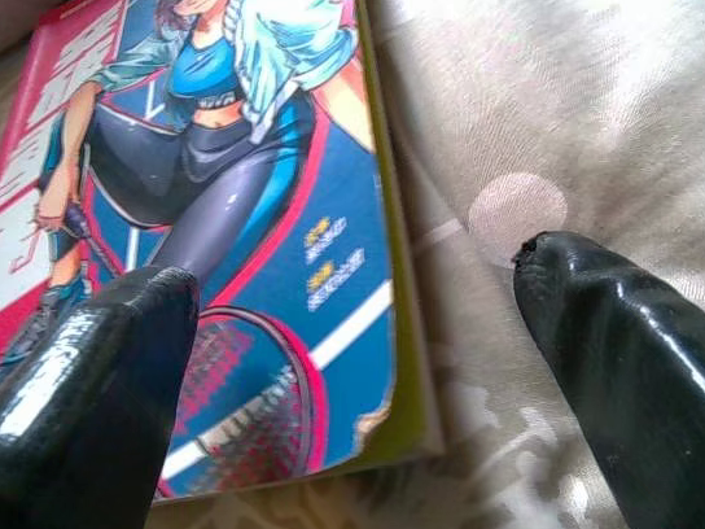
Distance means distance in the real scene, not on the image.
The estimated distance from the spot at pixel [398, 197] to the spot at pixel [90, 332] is 7.2 cm.
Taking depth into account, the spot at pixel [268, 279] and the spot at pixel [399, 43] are 7.8 cm apart.
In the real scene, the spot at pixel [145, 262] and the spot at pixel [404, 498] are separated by 9.1 cm, point to point.
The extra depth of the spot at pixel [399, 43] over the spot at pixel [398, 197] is 2.8 cm.
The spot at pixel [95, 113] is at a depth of 19.2 cm.
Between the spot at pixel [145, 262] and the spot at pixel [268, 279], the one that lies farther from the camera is the spot at pixel [145, 262].
